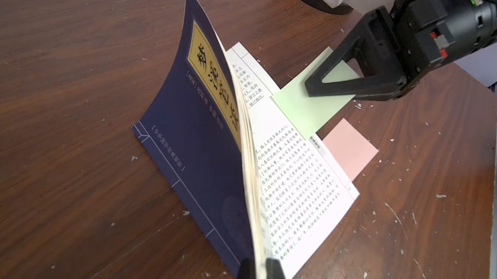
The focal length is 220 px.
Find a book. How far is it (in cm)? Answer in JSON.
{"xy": [290, 204], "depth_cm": 19.8}
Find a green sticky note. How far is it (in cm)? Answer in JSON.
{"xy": [307, 111], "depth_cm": 21.7}
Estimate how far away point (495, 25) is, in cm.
17.5
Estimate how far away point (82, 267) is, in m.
0.149
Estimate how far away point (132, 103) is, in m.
0.217
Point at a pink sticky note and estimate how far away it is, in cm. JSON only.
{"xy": [353, 151], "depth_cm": 27.3}
